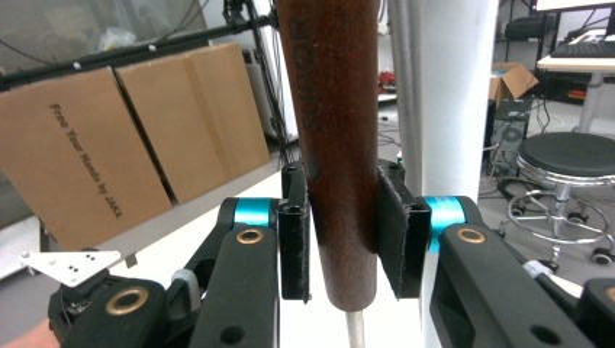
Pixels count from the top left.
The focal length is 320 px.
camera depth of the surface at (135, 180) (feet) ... 6.4
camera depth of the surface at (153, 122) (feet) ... 6.2
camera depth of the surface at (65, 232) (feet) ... 5.8
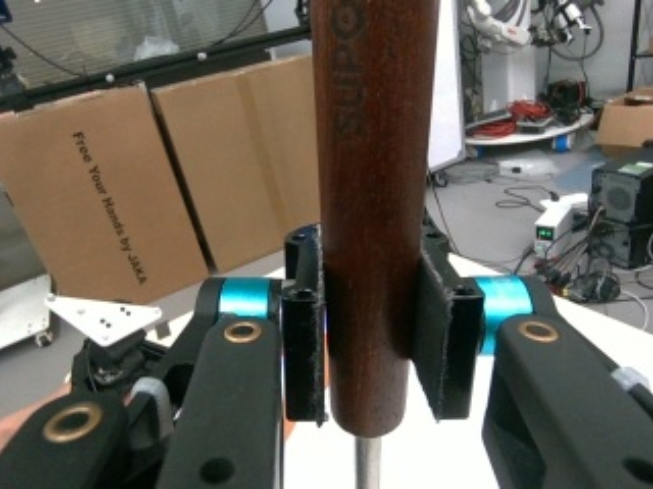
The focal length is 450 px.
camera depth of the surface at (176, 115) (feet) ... 6.2
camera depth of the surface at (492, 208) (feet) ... 7.7
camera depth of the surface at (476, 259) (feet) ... 6.4
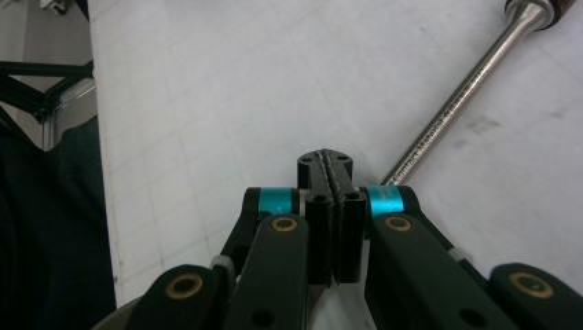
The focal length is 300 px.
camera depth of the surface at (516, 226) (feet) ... 0.3
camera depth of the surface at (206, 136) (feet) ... 0.5
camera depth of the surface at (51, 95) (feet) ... 4.6
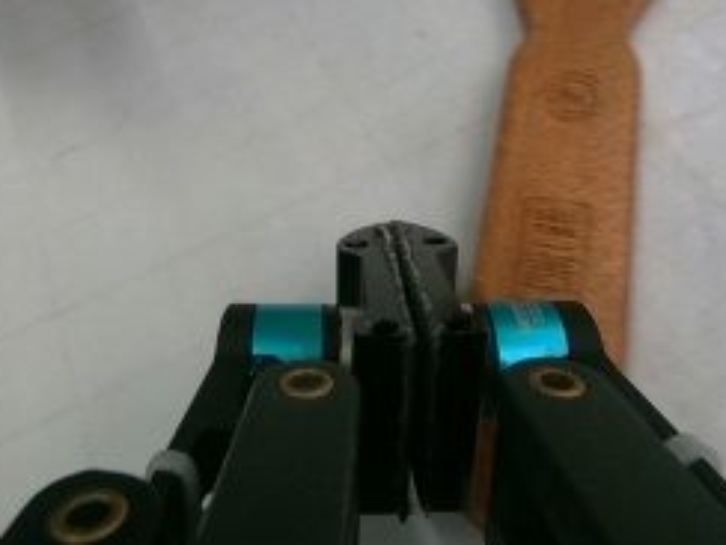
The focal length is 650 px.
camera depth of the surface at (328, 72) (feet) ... 0.5
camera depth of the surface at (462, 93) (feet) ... 0.5
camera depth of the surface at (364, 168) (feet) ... 0.4
